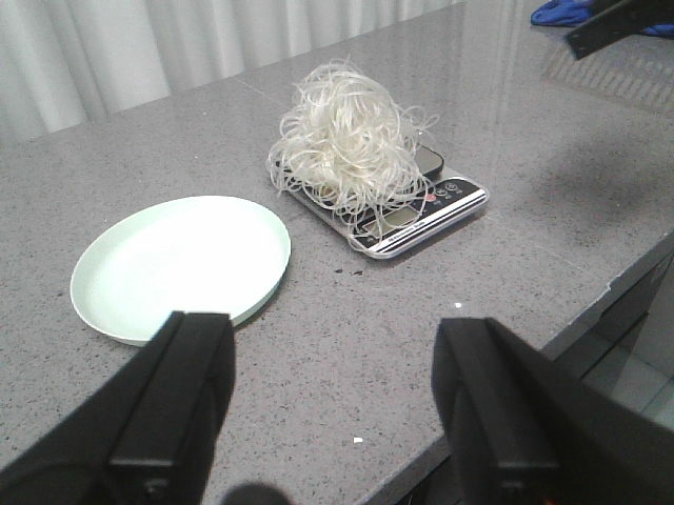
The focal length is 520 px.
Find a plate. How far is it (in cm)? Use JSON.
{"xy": [197, 253], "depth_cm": 47.3}
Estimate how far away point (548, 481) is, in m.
0.077
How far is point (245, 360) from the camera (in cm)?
38.0
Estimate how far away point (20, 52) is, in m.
0.647
